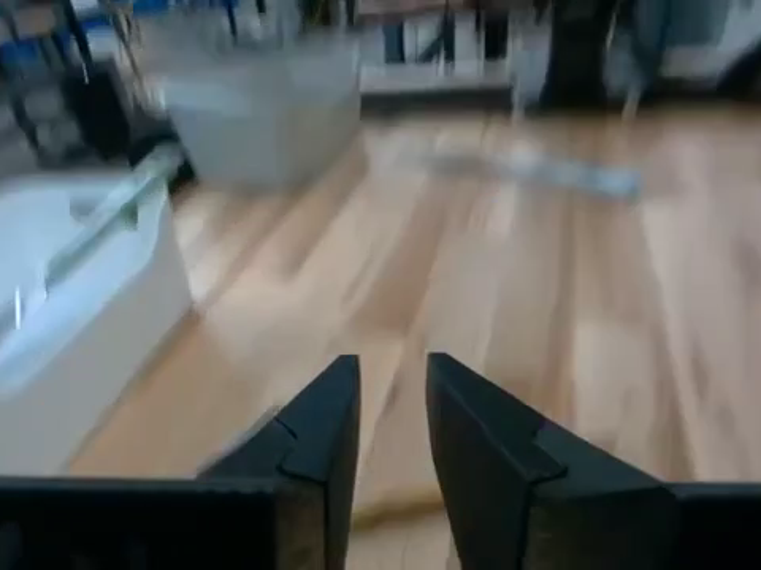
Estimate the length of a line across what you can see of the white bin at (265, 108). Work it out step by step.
True span ≈ 18.9 cm
Edges: (182, 139), (358, 105)
Apparent span = sqrt((358 - 182)^2 + (139 - 105)^2) = 179 px
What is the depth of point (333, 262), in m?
0.369
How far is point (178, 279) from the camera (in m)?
0.324
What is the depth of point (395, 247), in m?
0.374
